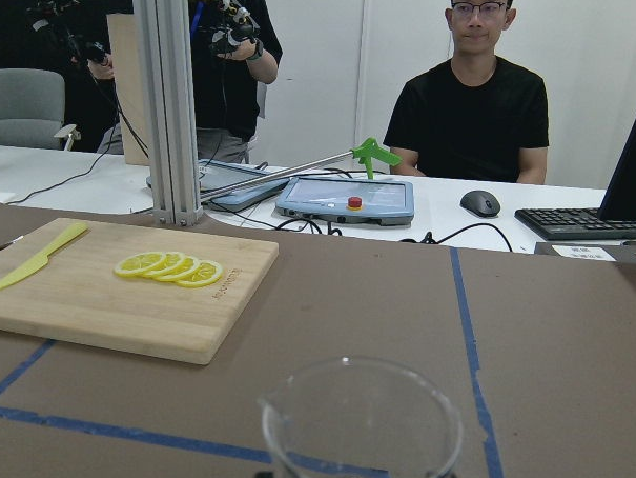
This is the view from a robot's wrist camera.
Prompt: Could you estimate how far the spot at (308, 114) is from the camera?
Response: 100.7 in

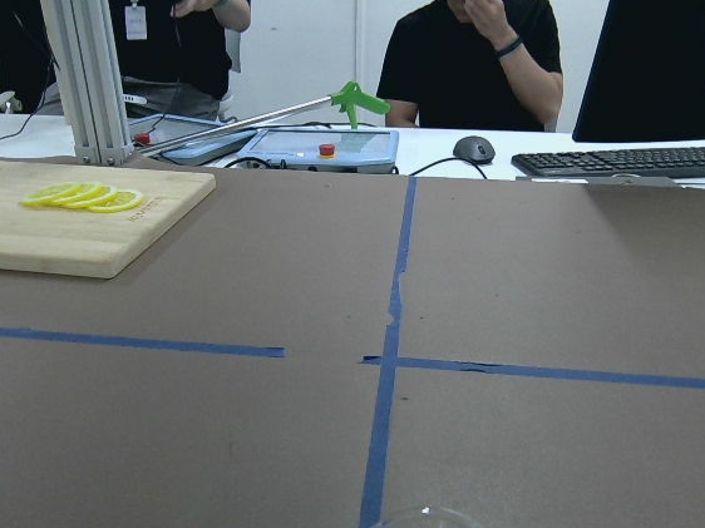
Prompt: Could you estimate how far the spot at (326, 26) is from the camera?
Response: 97.8 in

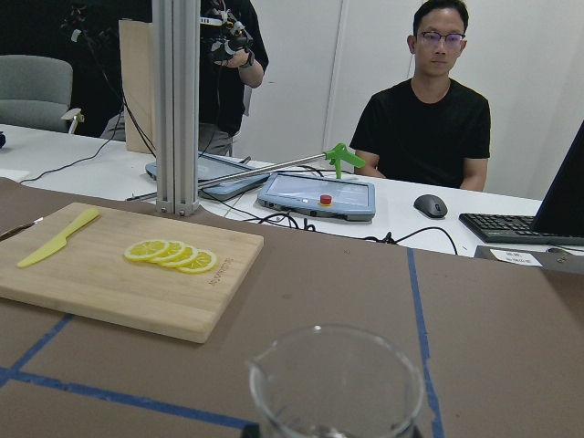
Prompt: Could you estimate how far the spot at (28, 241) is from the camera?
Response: 22.6 in

